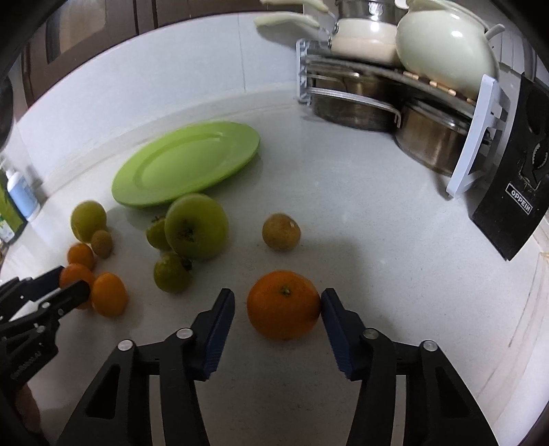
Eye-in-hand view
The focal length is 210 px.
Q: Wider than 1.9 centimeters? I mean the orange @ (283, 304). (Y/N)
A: Y
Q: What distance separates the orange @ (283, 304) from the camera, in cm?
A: 10.3 centimeters
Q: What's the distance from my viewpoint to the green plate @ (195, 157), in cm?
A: 27.0 centimeters
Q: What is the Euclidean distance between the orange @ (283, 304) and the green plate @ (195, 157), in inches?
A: 9.9 inches
